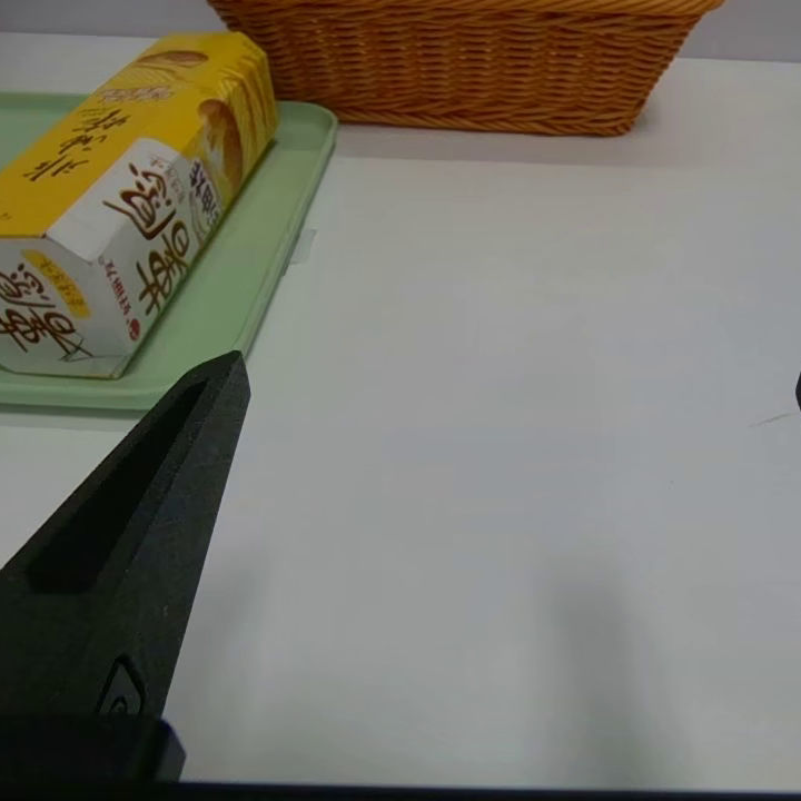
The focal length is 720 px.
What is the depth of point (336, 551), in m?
0.220
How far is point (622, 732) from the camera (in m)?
0.182
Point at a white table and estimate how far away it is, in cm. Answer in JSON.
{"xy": [575, 445], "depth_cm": 25.5}
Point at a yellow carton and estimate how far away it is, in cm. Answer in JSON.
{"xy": [96, 210], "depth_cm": 24.5}
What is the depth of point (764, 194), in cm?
40.0
